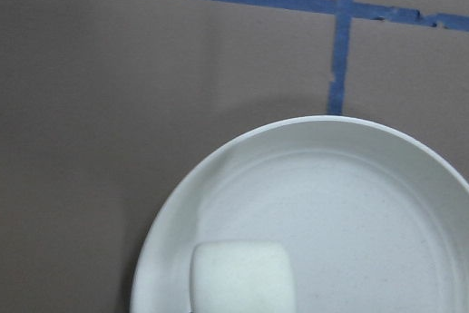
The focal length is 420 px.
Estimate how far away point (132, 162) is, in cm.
24.2
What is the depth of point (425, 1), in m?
0.259
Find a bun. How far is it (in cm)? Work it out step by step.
Location: (243, 282)
Edges: (190, 284), (294, 284)
Span in the image = 294 − 190 = 104 px
Actual span ≈ 3.5 cm
Distance from the camera = focal length × actual span ÷ span in the image = 420 × 3.5 ÷ 104 = 14.1 cm
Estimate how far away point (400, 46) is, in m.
0.255
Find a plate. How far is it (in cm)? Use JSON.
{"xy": [373, 200], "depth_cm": 23.9}
